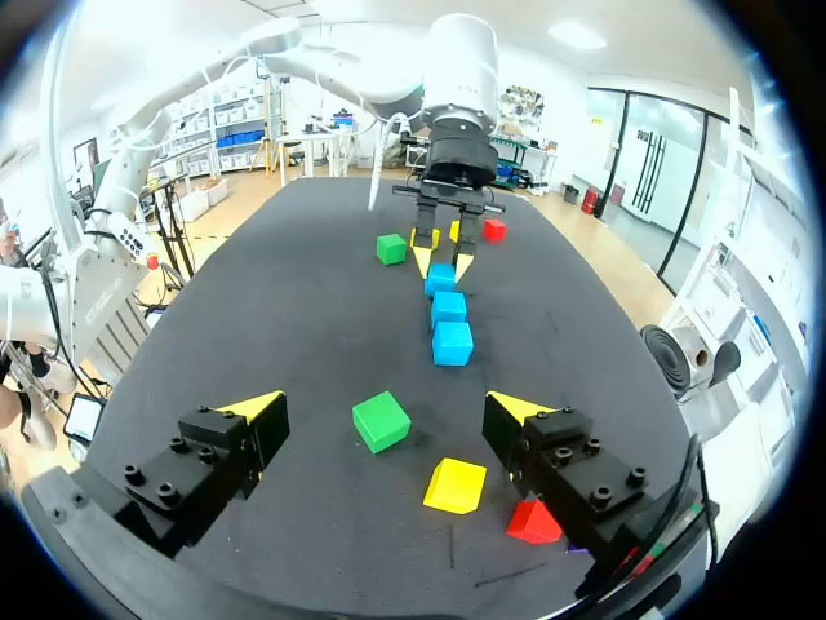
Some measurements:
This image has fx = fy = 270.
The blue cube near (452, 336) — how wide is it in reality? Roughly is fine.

About 0.04 m.

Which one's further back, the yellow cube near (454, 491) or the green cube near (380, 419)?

The green cube.

